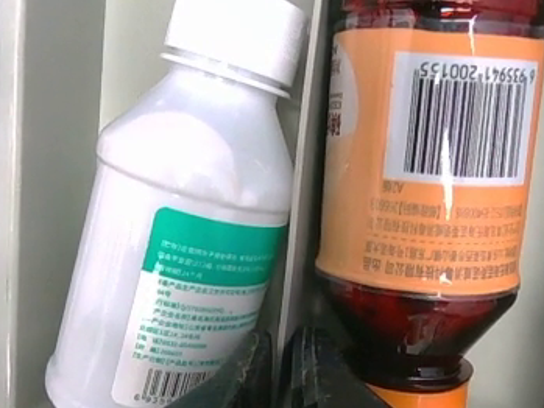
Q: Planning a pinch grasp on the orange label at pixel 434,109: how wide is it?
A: 4.0 centimetres
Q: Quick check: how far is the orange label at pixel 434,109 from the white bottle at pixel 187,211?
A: 5.1 centimetres
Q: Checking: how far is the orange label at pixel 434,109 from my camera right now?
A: 11.1 centimetres
